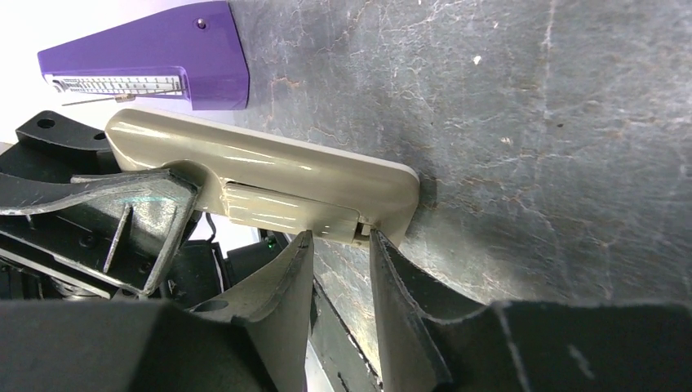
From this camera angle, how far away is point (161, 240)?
0.17 meters

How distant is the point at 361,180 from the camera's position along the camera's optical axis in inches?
5.34

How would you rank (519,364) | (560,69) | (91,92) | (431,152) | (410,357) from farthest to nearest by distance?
(91,92) → (431,152) → (560,69) → (410,357) → (519,364)

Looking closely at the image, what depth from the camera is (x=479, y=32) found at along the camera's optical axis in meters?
0.10

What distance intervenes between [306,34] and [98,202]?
15.0 centimetres

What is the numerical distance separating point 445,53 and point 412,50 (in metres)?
0.02

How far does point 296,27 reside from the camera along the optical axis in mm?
233

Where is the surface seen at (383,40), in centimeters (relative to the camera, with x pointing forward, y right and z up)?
(14.7, 1.6, 6.5)

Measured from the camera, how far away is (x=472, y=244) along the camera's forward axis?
0.419 ft

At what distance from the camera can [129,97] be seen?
0.38 meters

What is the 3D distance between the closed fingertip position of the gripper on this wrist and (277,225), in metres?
0.03

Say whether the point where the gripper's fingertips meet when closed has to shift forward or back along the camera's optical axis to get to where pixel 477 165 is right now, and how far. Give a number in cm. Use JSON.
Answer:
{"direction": "back", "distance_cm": 3.3}

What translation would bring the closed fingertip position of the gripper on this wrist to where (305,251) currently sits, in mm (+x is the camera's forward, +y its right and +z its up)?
(-30, -12, -1)

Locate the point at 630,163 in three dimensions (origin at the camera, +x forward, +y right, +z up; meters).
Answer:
(0.076, 0.062, 0.007)

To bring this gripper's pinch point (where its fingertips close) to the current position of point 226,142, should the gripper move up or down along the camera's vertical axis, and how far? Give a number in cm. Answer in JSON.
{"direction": "up", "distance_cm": 3.8}

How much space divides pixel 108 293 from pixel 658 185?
0.739ft

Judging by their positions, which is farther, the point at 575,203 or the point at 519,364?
the point at 575,203

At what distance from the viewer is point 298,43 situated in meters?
0.24

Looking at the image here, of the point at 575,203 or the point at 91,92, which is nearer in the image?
the point at 575,203

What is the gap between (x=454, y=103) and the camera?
119mm

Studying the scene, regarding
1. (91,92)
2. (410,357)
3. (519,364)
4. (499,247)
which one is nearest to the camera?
(519,364)

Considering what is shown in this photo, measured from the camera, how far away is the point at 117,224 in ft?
0.55

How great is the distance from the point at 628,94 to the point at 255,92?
36.6cm

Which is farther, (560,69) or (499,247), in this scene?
(499,247)

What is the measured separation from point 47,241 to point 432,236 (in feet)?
0.59

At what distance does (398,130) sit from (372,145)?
2.6 centimetres

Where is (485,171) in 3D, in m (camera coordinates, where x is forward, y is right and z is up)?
(0.114, 0.046, 0.008)
